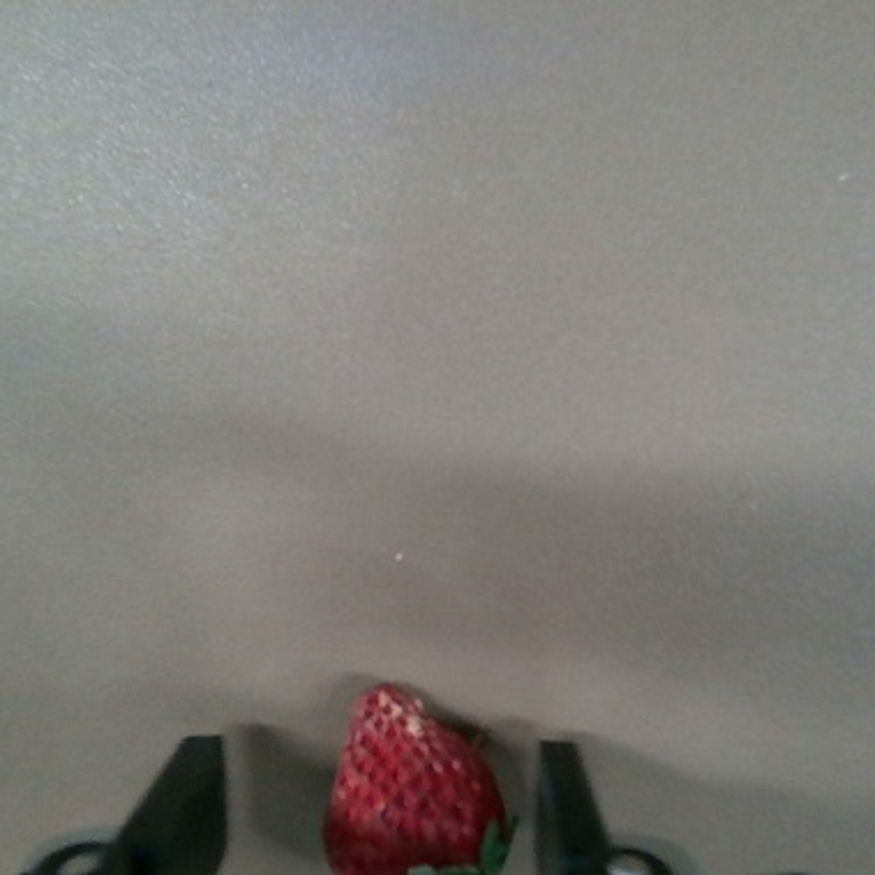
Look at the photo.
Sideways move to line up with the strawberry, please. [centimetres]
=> right by 0.7
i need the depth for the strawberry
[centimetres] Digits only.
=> 14.2
